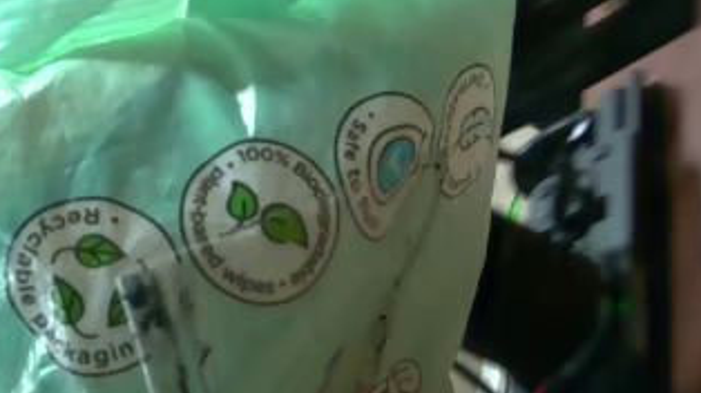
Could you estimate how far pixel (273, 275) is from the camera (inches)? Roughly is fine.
3 in.

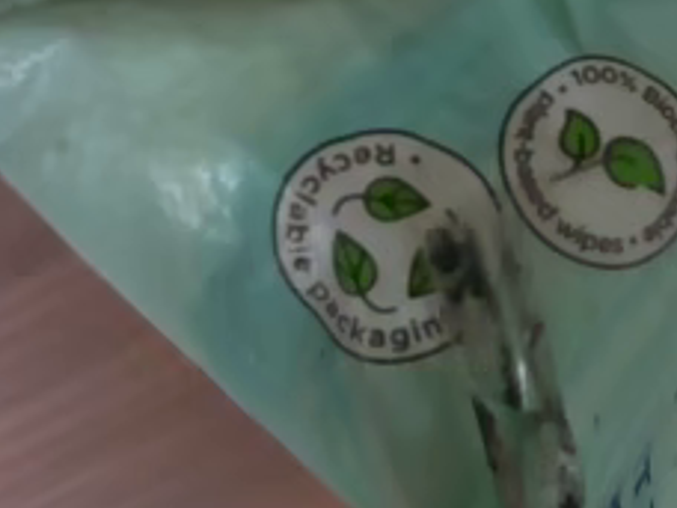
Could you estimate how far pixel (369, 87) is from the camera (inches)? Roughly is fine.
4 in.

